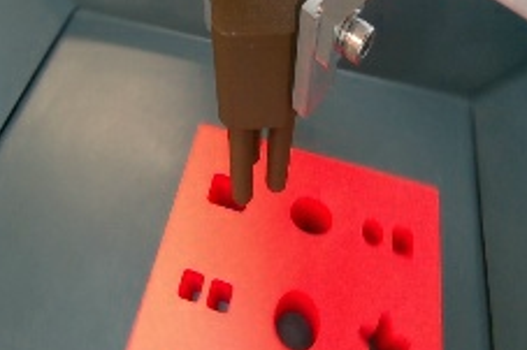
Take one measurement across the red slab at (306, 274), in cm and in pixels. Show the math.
Physical size ≈ 23.6 cm
Opposite edges: (152, 274), (439, 274)
Apparent size = 439 - 152 = 287 px
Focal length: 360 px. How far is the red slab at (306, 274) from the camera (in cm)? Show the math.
Distance = focal length · physical size / apparent size = 360 · 23.6 / 287 = 29.6 cm
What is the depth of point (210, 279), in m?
0.30
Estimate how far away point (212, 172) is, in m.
0.34
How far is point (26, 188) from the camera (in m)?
0.40
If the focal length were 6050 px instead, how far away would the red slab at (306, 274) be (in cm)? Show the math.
Distance = focal length · physical size / apparent size = 6050 · 23.6 / 287 = 497.5 cm
